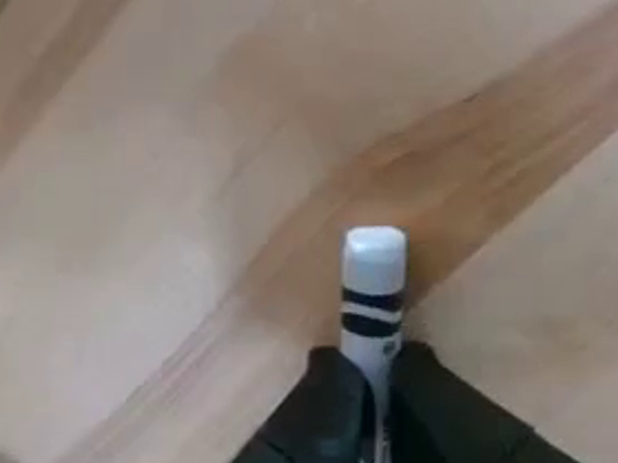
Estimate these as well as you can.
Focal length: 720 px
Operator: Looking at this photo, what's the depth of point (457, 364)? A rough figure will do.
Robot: Roughly 10 centimetres.
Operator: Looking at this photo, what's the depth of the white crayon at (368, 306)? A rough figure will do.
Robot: Roughly 10 centimetres.
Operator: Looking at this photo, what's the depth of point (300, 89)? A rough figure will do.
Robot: Roughly 9 centimetres.
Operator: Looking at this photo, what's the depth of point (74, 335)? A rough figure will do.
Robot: Roughly 11 centimetres.
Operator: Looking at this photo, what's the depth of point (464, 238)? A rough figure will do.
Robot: Roughly 10 centimetres.
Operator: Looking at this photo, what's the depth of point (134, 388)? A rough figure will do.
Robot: Roughly 11 centimetres.
